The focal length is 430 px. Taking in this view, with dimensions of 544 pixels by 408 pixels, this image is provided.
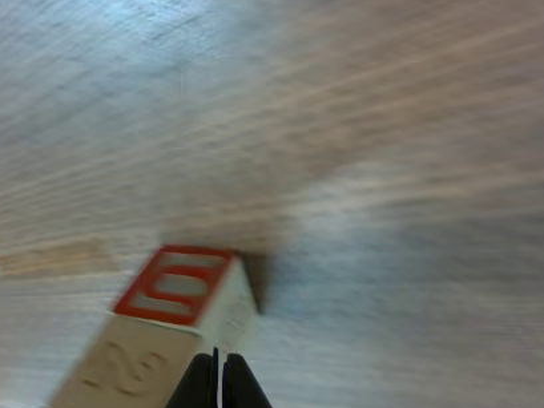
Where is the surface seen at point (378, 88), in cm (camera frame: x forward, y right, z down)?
(8.8, 2.0, -2.3)

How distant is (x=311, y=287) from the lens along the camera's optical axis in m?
0.128

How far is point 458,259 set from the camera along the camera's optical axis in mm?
106

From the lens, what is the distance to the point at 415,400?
14.4cm

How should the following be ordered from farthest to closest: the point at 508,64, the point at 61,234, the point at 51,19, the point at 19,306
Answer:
the point at 19,306
the point at 61,234
the point at 51,19
the point at 508,64

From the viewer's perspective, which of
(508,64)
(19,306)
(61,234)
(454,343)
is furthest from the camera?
(19,306)

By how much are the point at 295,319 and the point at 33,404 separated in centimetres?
28.2

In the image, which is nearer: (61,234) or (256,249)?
(256,249)

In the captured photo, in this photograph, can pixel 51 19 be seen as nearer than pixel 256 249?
Yes

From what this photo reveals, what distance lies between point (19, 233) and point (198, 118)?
108 millimetres

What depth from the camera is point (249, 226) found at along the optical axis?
0.121 meters

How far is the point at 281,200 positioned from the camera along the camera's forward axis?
4.42 inches

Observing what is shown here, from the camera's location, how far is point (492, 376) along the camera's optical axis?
12.6cm

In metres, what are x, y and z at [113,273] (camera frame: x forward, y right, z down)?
(0.159, -0.061, 0.026)

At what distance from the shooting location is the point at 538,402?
0.416ft

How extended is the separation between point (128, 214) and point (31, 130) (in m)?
0.040

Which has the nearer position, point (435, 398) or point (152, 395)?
point (152, 395)

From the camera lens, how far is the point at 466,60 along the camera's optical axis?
81 millimetres

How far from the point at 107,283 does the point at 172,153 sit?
0.258 ft

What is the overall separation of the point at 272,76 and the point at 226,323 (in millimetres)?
68

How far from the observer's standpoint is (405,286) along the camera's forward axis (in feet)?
0.383

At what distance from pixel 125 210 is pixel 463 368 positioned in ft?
0.363

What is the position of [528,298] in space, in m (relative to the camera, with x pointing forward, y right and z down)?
(0.107, 0.059, 0.022)
